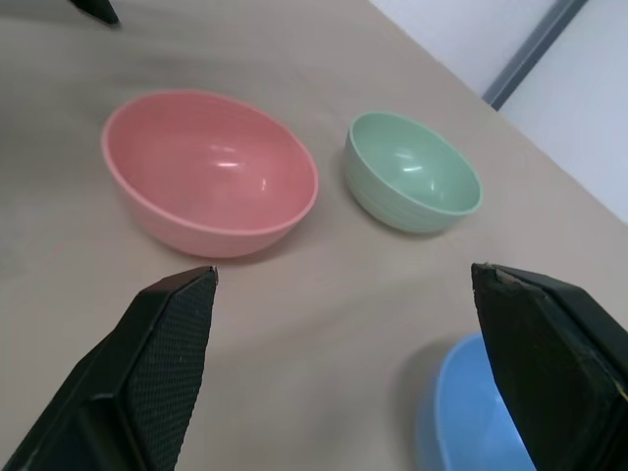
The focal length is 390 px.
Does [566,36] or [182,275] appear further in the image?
[566,36]

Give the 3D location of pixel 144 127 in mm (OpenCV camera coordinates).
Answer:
(-112, -74, 261)

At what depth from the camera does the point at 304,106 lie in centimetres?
43.4

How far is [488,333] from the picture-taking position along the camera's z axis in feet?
0.298

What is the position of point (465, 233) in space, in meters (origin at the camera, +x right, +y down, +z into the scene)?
(0.162, -0.002, 0.398)

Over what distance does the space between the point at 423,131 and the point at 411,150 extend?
2.3 cm

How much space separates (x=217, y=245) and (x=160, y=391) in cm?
16.8

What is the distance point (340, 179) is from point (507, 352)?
0.982ft

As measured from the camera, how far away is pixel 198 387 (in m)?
0.086

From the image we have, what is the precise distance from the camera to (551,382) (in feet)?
0.218

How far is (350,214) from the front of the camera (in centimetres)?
34.4

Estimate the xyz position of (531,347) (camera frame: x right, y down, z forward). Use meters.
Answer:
(0.042, 0.021, 0.072)

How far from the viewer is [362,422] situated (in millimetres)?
230

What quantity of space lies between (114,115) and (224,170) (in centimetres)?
9.6

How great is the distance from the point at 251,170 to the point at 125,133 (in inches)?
4.10

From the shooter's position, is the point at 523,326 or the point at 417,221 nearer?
the point at 523,326

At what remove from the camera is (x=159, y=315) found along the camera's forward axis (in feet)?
0.228

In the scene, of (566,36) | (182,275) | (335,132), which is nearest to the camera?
(182,275)

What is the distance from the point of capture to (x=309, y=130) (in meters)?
0.402

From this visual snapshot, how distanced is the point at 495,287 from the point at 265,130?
0.252 meters

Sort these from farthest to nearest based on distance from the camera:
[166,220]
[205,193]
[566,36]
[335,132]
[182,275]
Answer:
[566,36] > [335,132] > [205,193] > [166,220] > [182,275]

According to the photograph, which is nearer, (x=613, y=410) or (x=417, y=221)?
(x=613, y=410)

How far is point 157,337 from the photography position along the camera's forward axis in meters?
0.066
